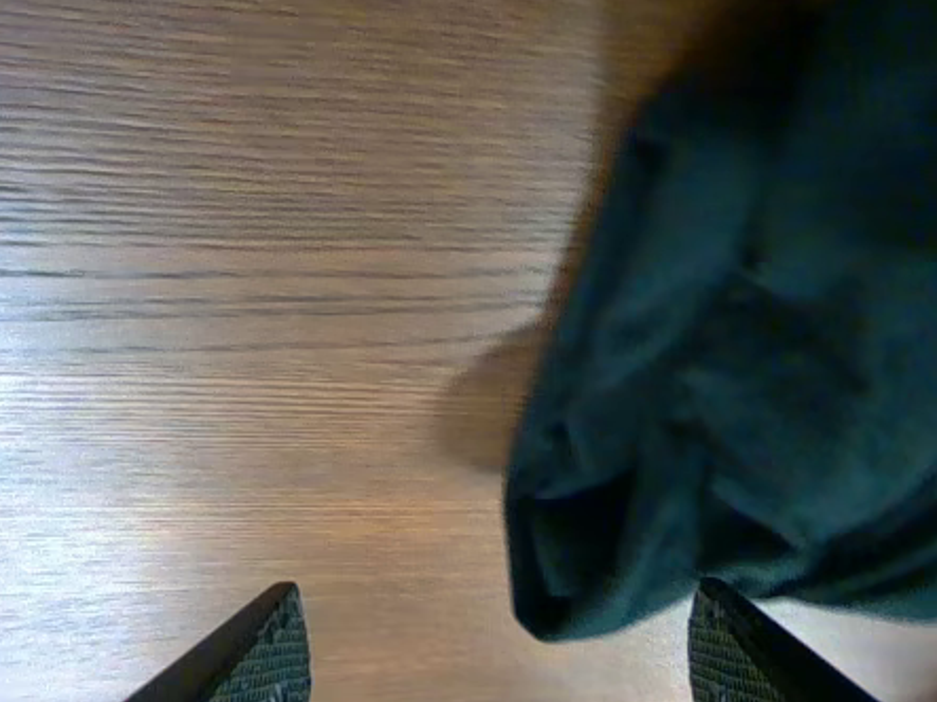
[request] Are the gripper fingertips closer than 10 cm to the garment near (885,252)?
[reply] no
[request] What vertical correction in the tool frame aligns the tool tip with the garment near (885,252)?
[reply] up by 2.7 cm
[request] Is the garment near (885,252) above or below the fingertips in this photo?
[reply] above
